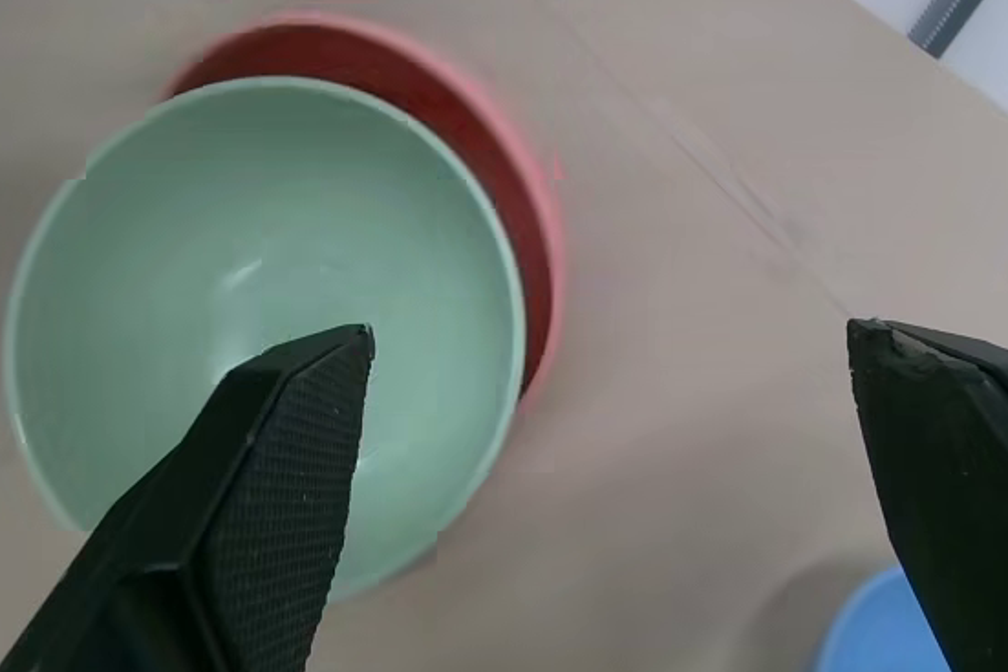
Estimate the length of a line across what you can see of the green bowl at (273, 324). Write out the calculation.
True size ≈ 11.9 cm
Endpoints: (24, 255), (516, 392)
Size in the image = √((516 − 24)² + (392 − 255)²) = 511 px
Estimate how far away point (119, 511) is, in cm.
6.1
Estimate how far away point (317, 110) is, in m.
0.184
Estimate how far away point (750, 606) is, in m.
0.241
